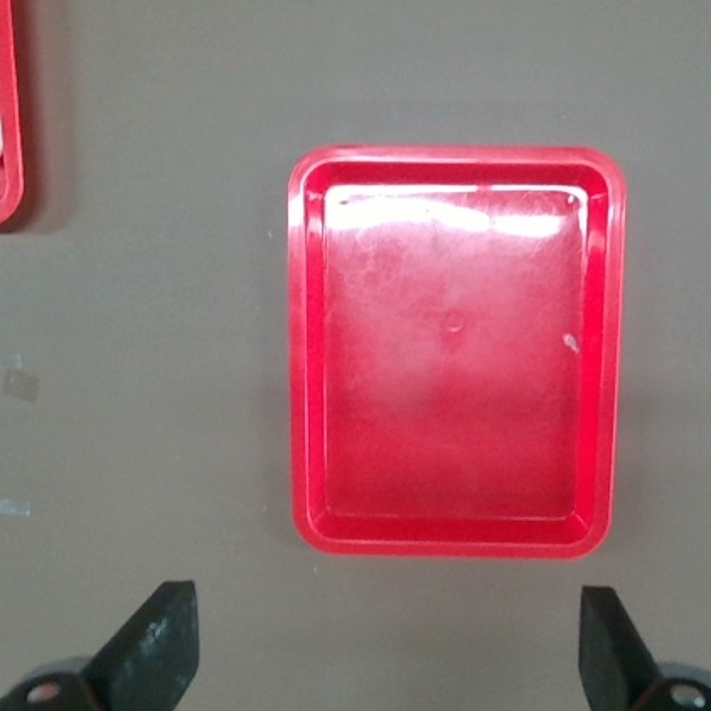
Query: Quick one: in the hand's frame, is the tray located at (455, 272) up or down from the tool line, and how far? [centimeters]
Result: Shift 9.1 centimeters up.
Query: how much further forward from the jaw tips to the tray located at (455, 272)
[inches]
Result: Roughly 15.5 inches.
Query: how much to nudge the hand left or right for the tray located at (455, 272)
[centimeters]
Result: Should be 2.9 centimeters right.
